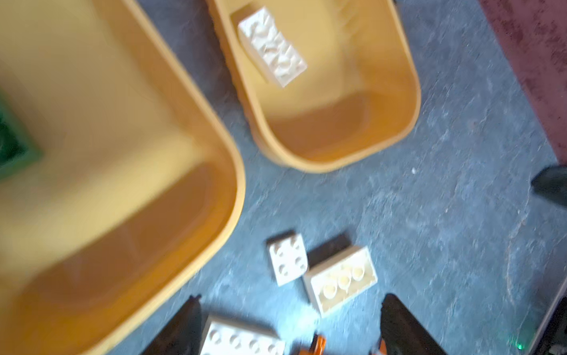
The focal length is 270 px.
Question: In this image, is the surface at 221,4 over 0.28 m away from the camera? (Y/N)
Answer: N

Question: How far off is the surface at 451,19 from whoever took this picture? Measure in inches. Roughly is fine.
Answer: 14 in.

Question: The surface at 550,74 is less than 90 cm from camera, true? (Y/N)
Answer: Y

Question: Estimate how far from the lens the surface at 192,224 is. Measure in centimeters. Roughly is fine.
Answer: 22 cm, roughly.

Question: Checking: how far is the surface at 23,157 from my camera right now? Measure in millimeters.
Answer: 176 mm.

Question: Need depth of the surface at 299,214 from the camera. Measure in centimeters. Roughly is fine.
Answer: Its depth is about 26 cm.

